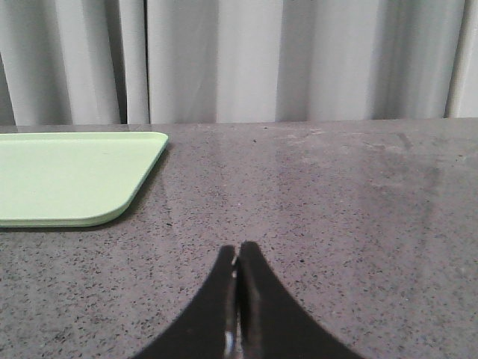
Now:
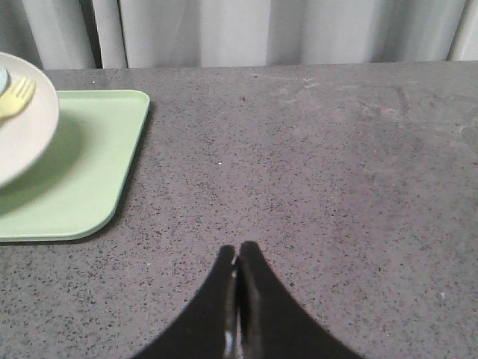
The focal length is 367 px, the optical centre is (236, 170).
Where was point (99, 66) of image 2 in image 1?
[124, 123]
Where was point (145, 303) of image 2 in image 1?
[151, 272]
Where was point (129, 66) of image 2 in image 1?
[151, 123]
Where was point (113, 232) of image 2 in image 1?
[124, 223]
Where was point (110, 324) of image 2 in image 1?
[113, 288]
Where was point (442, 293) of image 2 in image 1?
[462, 268]
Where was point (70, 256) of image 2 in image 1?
[80, 240]
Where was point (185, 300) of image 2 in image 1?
[192, 271]
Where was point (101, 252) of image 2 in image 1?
[111, 237]
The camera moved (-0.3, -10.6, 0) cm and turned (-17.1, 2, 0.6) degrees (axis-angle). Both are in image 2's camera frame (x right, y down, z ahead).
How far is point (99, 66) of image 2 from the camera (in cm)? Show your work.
Same point in image 1: (124, 123)
Lens distortion: small
Without the rotation = (124, 123) rotated by (17.1, -2, -0.6) degrees = (98, 4)
Parallax in y = 4 − 66 = -62 px
Pixels from centre = 4 − 170 = -166 px
Depth = (focal length × move down − pixels from centre × move ahead) ÷ parallax = (367 × (-10.6) − (-166) × 0) ÷ (-62) = (-3890.2 − 0) ÷ (-62) = -3890.2 ÷ (-62) = 62.7 cm
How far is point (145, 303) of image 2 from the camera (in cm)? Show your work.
Same point in image 1: (151, 272)
Lens distortion: small
Without the rotation = (151, 272) rotated by (17.1, -2, -0.6) degrees = (141, 161)
Parallax in y = 161 − 303 = -142 px
Pixels from centre = 161 − 170 = -9 px
Depth = (focal length × move down − pixels from centre × move ahead) ÷ parallax = (367 × (-10.6) − (-9) × 0) ÷ (-142) = (-3890.2 − 0) ÷ (-142) = -3890.2 ÷ (-142) = 27.4 cm
